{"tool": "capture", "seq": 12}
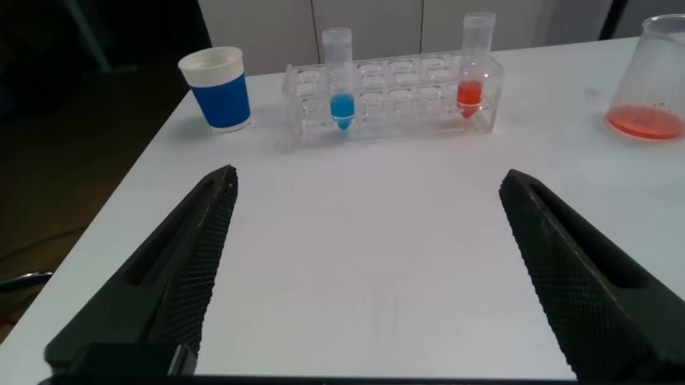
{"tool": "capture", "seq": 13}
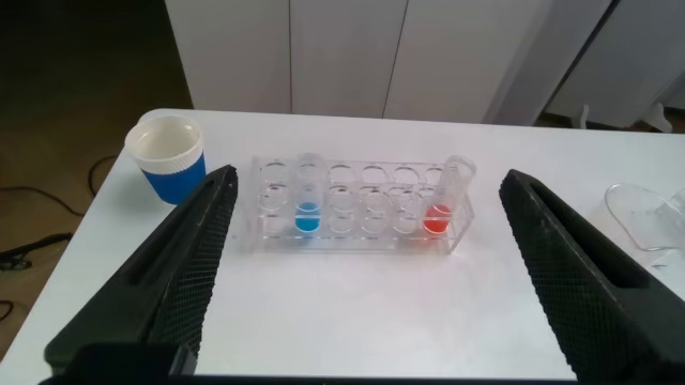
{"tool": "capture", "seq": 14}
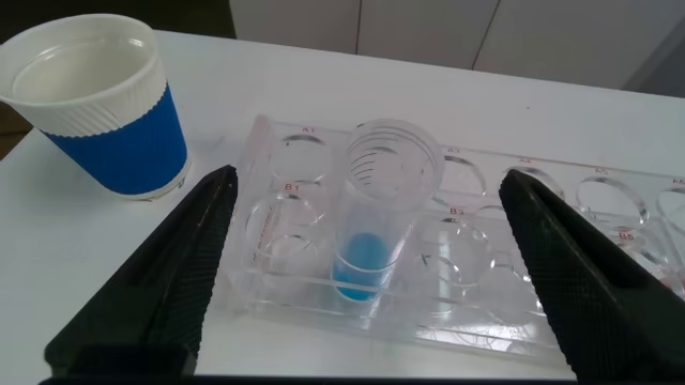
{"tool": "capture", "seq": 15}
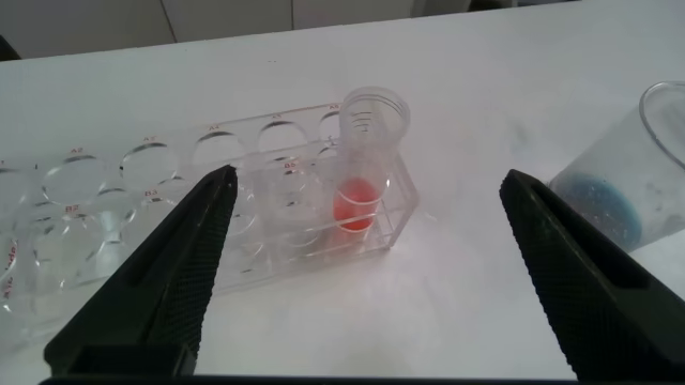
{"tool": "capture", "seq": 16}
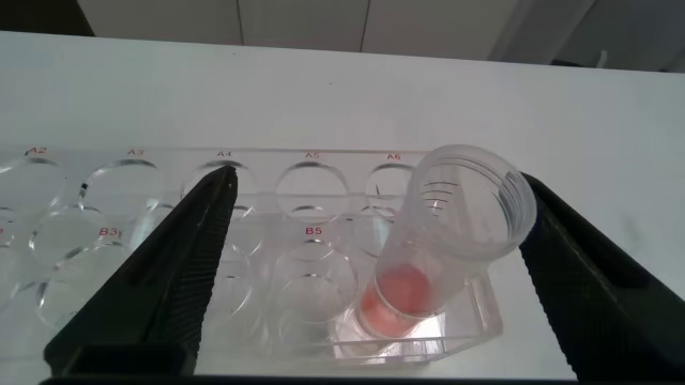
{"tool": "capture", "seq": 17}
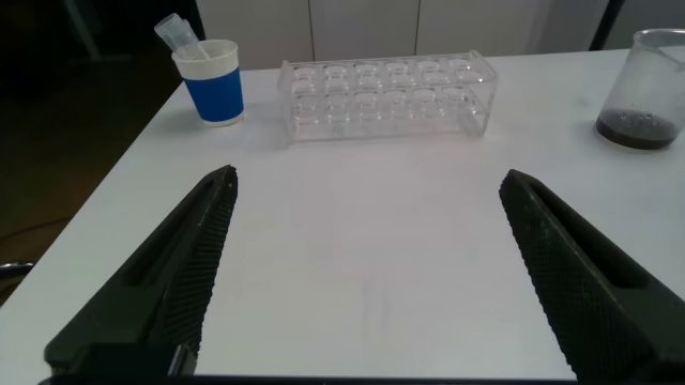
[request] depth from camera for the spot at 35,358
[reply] 0.232 m
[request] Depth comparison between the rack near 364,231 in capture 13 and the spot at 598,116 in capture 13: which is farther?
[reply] the spot at 598,116 in capture 13
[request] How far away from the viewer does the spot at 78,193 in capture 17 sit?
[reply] 1.605 m
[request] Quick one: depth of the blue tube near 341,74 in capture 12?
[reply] 0.381 m
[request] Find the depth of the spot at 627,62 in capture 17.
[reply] 0.354 m
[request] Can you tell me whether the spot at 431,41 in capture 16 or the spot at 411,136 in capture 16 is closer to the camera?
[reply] the spot at 411,136 in capture 16
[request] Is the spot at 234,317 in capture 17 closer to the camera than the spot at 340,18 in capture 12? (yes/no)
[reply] yes
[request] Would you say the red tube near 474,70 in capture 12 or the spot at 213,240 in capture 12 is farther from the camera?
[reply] the red tube near 474,70 in capture 12
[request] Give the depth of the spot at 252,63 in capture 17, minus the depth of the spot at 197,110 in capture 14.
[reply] 0.938 m
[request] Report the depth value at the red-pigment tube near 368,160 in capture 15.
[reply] 0.167 m
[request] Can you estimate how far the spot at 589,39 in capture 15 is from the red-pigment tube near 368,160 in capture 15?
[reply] 0.390 m
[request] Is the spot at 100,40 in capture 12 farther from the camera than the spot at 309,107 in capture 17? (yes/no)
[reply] yes
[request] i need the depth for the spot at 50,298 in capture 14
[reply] 0.193 m
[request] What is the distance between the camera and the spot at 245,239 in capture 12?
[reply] 0.312 m
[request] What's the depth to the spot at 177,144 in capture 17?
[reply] 0.432 m
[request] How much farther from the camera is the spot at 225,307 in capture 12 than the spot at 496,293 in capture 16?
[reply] 0.062 m
